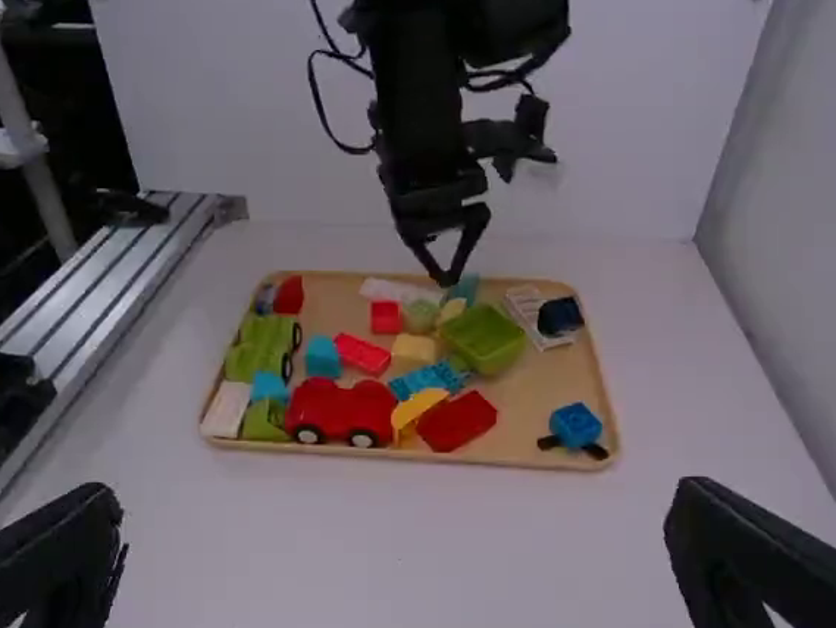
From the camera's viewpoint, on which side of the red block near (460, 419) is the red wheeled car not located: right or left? Right.
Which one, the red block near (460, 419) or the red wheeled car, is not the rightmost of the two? The red wheeled car.
